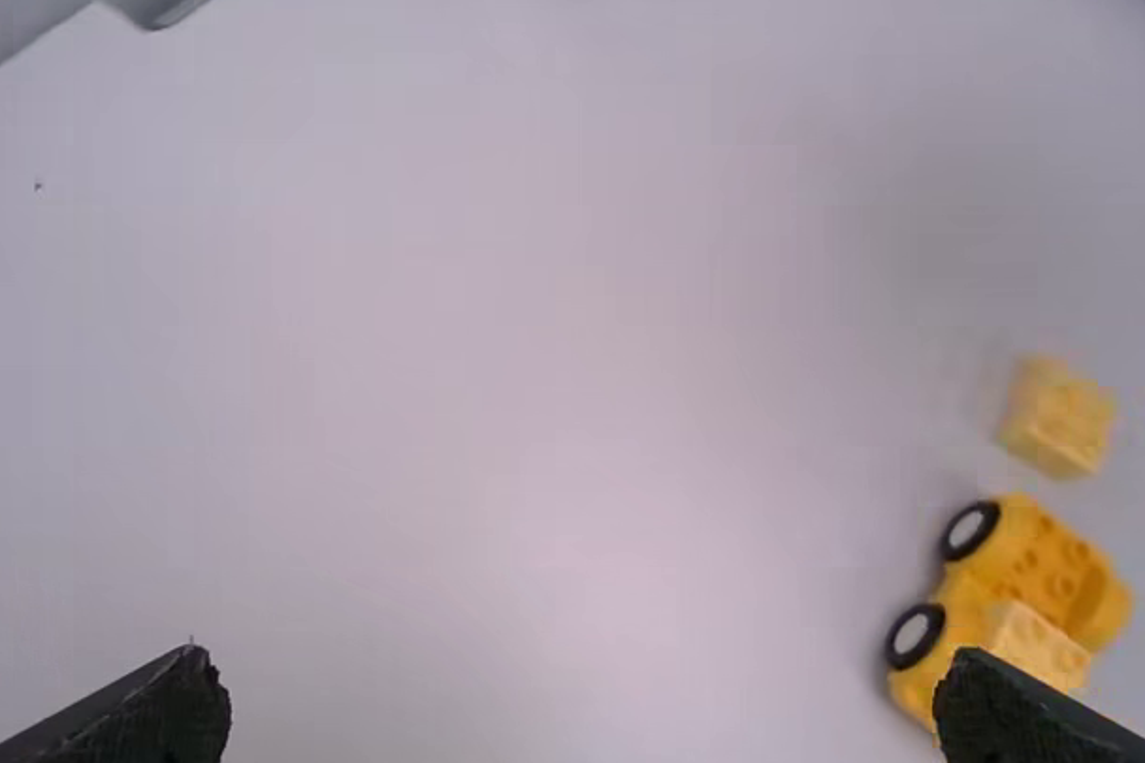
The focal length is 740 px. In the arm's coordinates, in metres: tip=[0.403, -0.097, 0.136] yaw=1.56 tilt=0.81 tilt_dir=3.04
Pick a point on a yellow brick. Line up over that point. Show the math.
Yellow brick: at (1059, 417)
Where the gripper would land: (532, 693)
Offset right in the image ~ 0.211 m
Offset up in the image ~ 0.102 m
Image right, in the arm's axes = (cos(yaw), sin(yaw)) = (cos(1.56), sin(1.56)) = (0.011, 1.000)
Image up, in the arm's axes = (-sin(yaw), cos(yaw)) = (-1.000, 0.011)
Move = offset right * image right + offset up * image up = 0.211 * (0.011, 1.000) + 0.102 * (-1.000, 0.011) = (-0.100, 0.212) m
New position = tip + move = (0.403, -0.097) + (-0.100, 0.212) = (0.303, 0.115) m
Length of the move = sqrt((-0.100)**2 + 0.212**2) = 0.234 m
Lined up before the move (within 0.02 m)? 0.234 >= 0.02, so no
